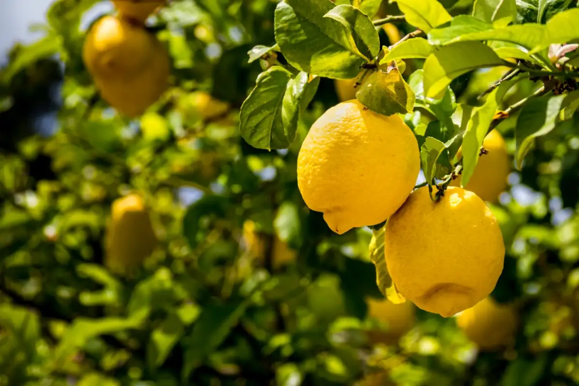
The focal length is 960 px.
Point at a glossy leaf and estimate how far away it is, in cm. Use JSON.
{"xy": [455, 64], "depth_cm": 55.5}
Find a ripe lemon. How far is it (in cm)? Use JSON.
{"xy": [356, 165], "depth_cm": 60.4}
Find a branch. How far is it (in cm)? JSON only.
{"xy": [407, 37], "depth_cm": 63.6}
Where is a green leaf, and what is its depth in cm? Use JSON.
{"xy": [487, 33], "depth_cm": 54.3}
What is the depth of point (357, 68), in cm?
62.0
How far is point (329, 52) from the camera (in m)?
0.612
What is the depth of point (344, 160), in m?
0.606
